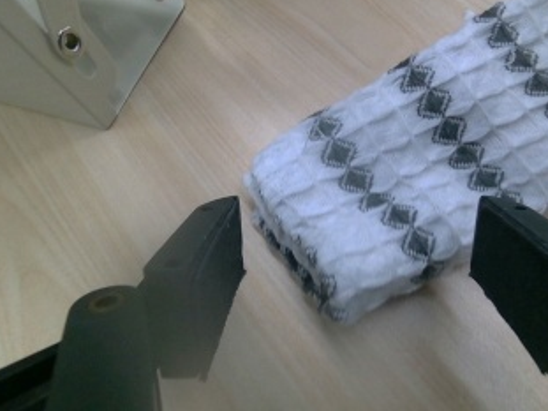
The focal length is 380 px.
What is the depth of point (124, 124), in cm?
16.8
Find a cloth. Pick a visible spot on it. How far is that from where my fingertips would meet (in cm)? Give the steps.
Where the fingertips would meet: at (353, 221), depth ≈ 11.2 cm
Cloth: at (520, 106), depth ≈ 12.8 cm
Forward = object depth - fingertip depth = 12.8 - 11.2 = 1.6 cm
Right of the fingertips ≈ 5.7 cm
Down from the fingertips ≈ -3.7 cm
Distance = √(forward² + right² + down²) = √(1.6² + 5.7² + (-3.7)²) = 7.0 cm
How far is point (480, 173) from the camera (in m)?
0.127
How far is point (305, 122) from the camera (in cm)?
13.3
